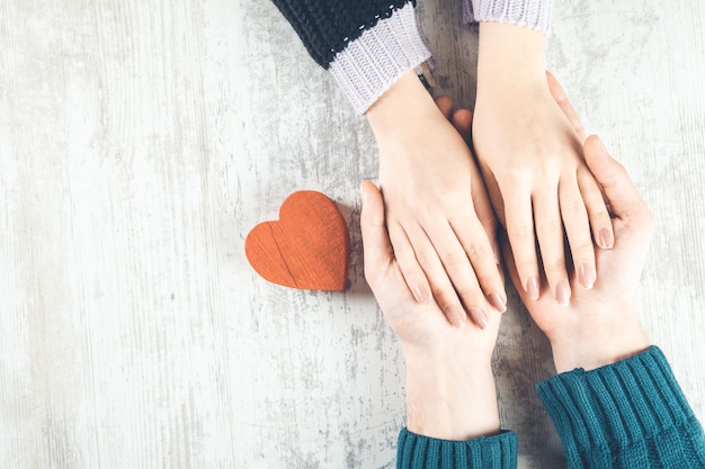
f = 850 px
Edge to edge, the heart-shaped wood ornament spans 0.079 m.
